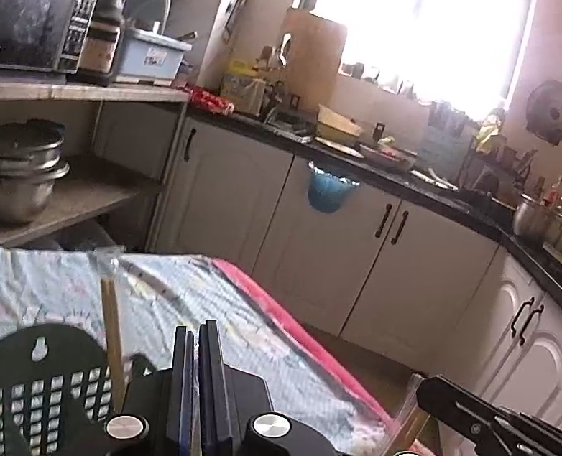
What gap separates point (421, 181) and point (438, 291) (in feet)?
1.394

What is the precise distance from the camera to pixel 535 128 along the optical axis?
6.037ft

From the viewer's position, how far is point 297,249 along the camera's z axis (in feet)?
5.322

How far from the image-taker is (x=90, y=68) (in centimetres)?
96.3

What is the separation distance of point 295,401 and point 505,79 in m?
1.997

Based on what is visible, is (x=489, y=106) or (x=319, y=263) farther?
(x=489, y=106)

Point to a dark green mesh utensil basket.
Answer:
[17, 415]

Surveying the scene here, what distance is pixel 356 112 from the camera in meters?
2.008

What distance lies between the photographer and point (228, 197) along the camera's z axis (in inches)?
64.13

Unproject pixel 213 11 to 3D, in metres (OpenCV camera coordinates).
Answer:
(-0.250, -0.924, 1.721)

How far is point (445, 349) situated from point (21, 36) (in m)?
1.701

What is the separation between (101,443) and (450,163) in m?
2.078

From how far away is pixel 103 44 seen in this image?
3.169 feet

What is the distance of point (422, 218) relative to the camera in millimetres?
1518

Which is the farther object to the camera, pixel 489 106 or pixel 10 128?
pixel 489 106

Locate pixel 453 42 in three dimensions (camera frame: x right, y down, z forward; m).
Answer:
(0.882, -0.889, 1.924)

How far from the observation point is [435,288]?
156.8cm

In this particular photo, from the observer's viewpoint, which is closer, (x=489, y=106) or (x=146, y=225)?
(x=146, y=225)
